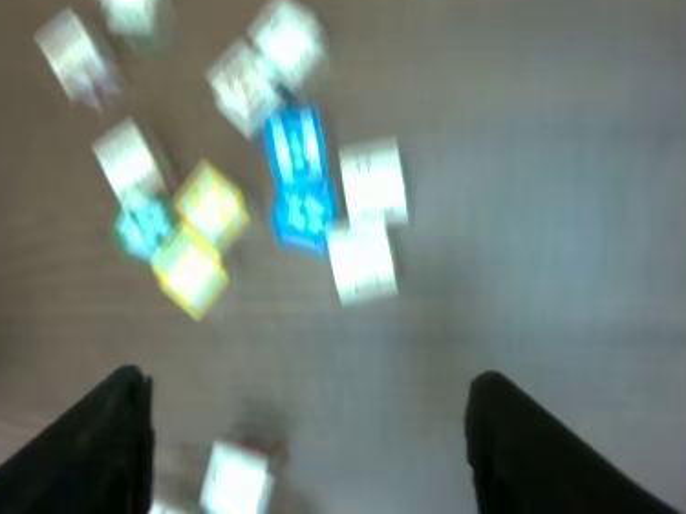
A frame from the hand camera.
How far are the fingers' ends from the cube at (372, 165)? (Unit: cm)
22.5cm

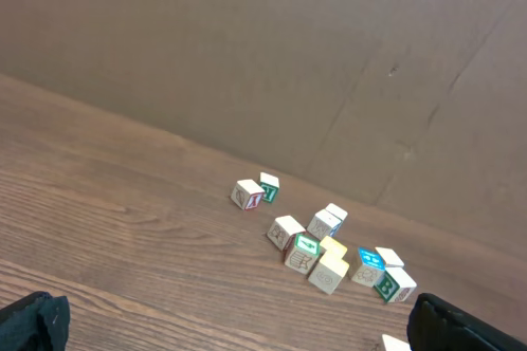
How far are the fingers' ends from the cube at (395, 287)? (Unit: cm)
37.5cm

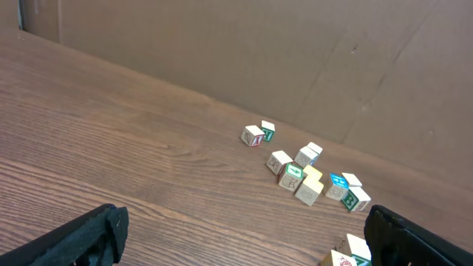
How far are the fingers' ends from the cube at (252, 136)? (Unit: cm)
37.5cm

